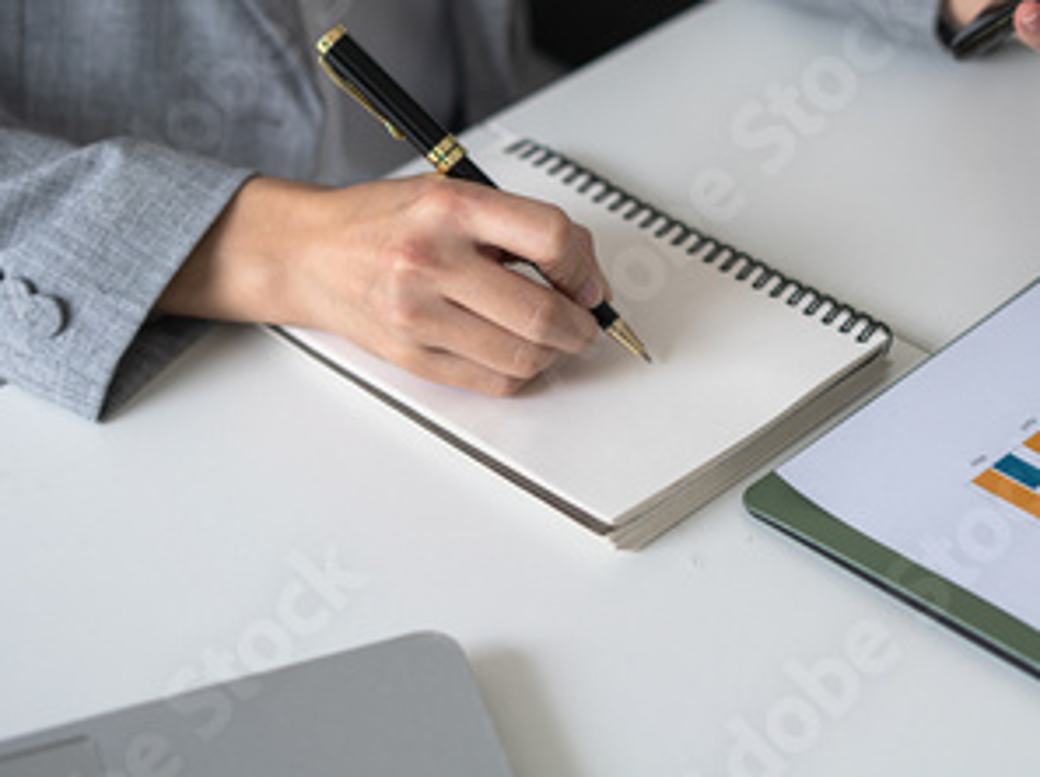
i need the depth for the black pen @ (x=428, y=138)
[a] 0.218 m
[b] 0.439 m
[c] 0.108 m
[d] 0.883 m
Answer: [d]
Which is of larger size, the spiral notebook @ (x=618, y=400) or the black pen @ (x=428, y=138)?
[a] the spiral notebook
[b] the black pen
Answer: [a]
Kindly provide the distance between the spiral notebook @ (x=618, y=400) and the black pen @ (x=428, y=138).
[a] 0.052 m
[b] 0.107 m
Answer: [b]
